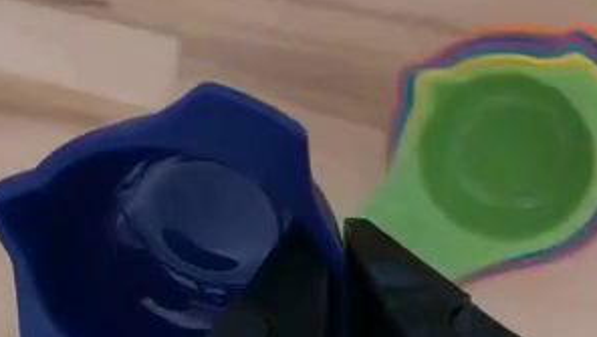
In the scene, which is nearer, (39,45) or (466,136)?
(466,136)

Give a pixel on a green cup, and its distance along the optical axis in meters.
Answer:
[503,152], 0.221 meters

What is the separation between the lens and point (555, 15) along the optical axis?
0.269 m

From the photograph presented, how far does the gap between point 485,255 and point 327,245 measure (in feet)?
0.461

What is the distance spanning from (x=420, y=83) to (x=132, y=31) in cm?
19.0

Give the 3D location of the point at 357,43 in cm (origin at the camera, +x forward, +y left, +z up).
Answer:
(30.4, -2.7, 5.8)

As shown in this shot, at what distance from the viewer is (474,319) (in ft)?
0.238

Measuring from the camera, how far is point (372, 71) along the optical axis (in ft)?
0.993

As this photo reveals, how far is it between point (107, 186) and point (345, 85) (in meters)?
0.206

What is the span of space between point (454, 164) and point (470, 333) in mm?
162

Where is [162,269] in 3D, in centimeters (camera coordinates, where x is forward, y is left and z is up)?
(12.0, 2.5, -1.8)

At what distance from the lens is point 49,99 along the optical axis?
0.387 metres

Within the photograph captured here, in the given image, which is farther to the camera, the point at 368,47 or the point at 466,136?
the point at 368,47

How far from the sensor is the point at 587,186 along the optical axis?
210 millimetres

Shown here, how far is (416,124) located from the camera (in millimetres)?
229

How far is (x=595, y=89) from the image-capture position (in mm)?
204

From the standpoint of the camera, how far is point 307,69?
0.316 meters

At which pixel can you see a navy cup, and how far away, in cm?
(162,259), 12.0 cm
